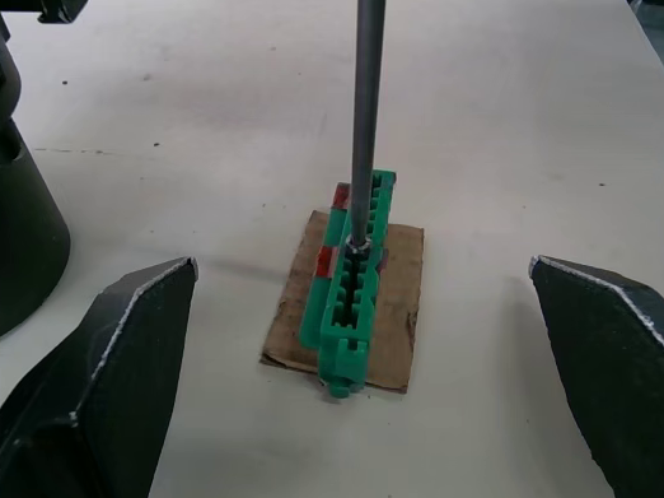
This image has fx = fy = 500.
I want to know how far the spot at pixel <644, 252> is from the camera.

11.9cm

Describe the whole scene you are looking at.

A long green plastic piece with red parts on its side rests on a brown piece of cardboard, on a pale, speckled surface. A thin grey metal rod comes down from above to the green piece. Dark gripper fingers show at the left and right edges, and a dark rounded object is at the far left.

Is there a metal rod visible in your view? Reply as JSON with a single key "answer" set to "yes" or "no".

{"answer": "yes"}

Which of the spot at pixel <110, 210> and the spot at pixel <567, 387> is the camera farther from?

the spot at pixel <110, 210>

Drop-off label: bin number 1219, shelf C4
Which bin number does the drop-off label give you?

Bin number 1219

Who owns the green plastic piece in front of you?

I can't tell from the photo who owns it.

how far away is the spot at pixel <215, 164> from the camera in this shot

13.6cm

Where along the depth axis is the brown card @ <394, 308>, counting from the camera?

10.6cm

